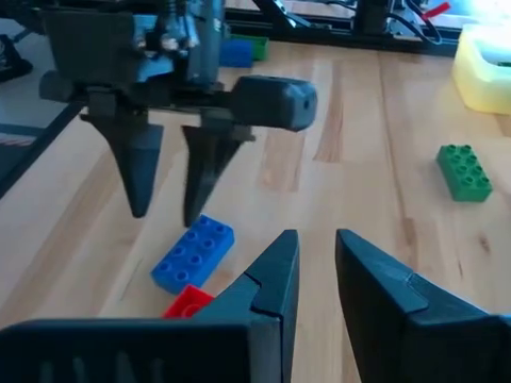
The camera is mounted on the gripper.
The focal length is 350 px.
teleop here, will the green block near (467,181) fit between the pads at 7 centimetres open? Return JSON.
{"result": true}

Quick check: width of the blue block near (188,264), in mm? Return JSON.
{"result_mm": 35}

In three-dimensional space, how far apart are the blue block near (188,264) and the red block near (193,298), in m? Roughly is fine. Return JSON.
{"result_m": 0.03}

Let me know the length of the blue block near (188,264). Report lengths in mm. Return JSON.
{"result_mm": 65}

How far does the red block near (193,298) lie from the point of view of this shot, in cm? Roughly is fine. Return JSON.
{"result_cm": 24}

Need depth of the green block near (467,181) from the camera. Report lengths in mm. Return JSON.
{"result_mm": 332}

